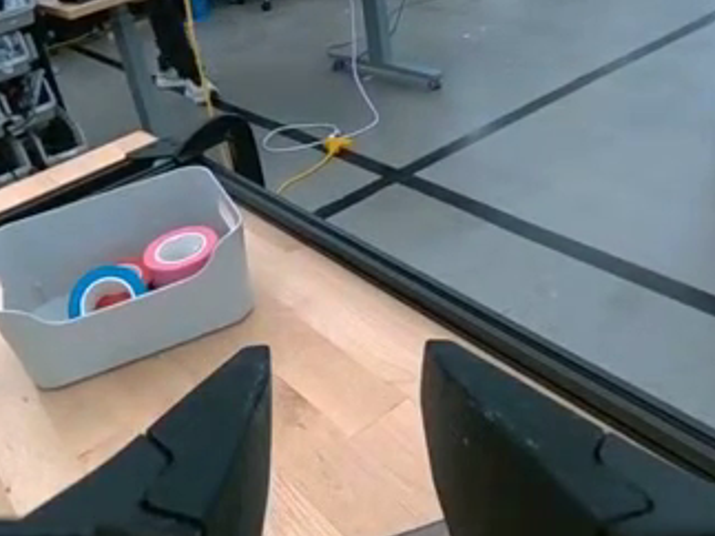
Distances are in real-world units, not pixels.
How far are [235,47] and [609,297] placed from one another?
2991 millimetres

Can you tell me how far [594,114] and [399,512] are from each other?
2.58m

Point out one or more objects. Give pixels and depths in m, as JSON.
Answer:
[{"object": "tape bin", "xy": [118, 297], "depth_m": 0.543}]

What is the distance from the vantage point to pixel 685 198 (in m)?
2.19

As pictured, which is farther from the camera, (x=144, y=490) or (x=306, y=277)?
(x=306, y=277)

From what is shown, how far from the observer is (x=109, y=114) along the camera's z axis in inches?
130.02

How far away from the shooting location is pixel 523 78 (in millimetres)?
3119

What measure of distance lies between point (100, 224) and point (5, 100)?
184.8 centimetres

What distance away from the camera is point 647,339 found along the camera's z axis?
172.5 centimetres

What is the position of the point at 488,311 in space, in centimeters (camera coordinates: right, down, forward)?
(8.7, 2.9, 50.2)

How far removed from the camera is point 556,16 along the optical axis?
3.69 m

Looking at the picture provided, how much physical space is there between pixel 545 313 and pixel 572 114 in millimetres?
1193

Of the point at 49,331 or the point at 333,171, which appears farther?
the point at 333,171

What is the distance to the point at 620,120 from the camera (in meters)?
2.66

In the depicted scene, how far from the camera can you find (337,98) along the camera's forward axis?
10.659 feet

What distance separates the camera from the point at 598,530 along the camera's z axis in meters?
0.06

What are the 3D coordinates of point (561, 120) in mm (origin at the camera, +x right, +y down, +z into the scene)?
(738, -543, 2724)
